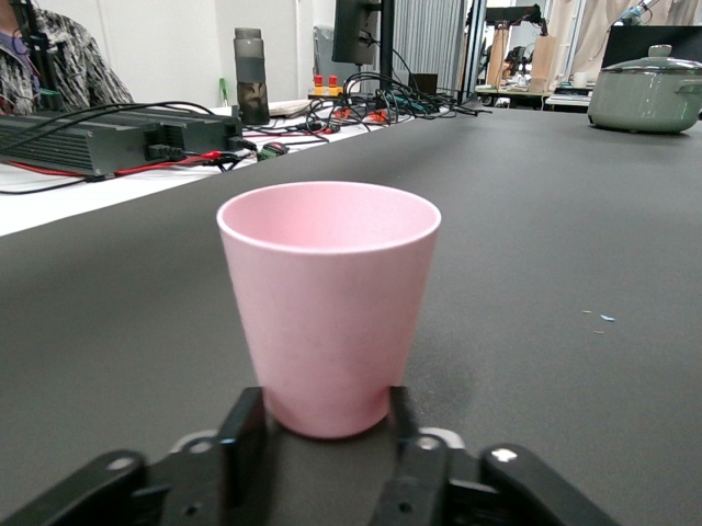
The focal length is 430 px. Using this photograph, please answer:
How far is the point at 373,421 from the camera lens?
0.160m

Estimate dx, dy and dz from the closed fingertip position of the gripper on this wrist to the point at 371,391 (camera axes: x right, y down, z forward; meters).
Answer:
(0.016, -0.018, -0.015)

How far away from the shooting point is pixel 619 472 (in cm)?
14.8

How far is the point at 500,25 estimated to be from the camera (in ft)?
9.472

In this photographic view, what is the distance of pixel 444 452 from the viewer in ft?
0.371

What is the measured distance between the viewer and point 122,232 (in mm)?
346

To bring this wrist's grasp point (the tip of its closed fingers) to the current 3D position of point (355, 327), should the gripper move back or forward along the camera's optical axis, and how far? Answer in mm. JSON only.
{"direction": "back", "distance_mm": 36}

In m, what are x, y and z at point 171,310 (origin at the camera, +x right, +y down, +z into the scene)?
(-0.103, 0.024, 0.239)

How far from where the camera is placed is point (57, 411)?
16.7 cm

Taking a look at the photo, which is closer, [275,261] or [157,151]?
[275,261]

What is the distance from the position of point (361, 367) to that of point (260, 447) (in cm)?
5.1

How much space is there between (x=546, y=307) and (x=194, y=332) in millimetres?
200

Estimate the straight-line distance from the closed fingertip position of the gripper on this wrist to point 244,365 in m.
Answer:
0.055

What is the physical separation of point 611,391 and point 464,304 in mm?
89

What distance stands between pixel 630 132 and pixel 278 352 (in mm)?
1226

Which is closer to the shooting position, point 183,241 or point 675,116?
point 183,241

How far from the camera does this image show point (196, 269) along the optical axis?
0.941 ft

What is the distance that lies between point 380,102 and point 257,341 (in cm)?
125.9

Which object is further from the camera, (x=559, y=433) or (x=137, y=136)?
(x=137, y=136)

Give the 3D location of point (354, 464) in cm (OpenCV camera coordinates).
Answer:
(0.0, 6.9, 15.0)

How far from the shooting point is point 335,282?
4.63 inches

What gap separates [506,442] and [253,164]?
0.516m

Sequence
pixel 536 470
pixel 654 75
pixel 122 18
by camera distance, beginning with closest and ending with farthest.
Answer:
1. pixel 536 470
2. pixel 654 75
3. pixel 122 18

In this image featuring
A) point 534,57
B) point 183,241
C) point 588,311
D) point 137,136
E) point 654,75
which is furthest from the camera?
point 534,57

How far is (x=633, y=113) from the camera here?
1012 mm

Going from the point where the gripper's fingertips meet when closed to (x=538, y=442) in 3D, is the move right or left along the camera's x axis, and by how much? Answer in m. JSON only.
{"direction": "right", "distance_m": 0.080}

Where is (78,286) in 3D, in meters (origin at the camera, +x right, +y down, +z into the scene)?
(-0.172, 0.012, 0.262)
